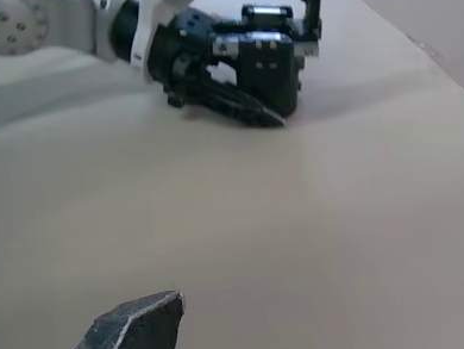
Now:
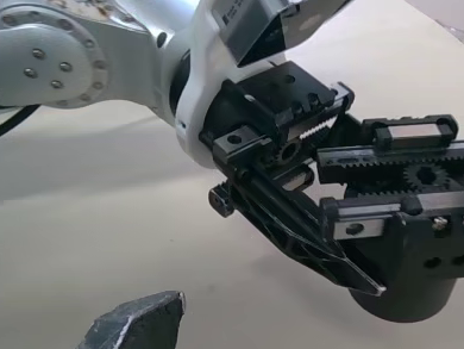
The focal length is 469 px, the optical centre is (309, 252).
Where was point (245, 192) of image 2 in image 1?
moved
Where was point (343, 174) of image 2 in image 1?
moved
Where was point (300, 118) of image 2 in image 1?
moved
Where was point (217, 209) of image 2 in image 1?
moved
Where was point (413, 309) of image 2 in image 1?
moved
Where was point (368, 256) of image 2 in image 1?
moved
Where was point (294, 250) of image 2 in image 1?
moved
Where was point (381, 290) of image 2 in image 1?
moved
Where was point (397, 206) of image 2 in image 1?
moved
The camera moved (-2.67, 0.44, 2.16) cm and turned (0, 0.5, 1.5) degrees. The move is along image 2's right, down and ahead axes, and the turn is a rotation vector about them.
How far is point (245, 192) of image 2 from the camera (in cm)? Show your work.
In image 1: it moved, so can't triangulate
Estimated depth ~ 18.1 cm
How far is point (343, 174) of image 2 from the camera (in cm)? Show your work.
In image 1: it moved, so can't triangulate
Estimated depth ~ 16.2 cm
